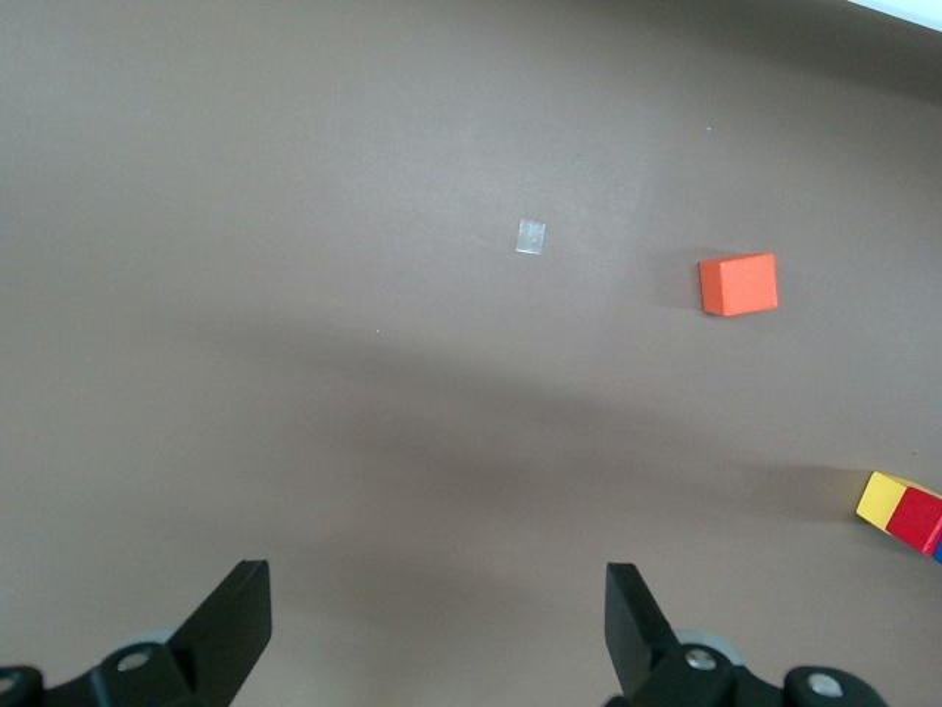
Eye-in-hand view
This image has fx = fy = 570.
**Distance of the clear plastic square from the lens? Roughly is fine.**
21 in

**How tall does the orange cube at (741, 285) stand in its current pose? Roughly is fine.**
2 in

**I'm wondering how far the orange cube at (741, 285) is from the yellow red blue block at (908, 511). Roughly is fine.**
11 in

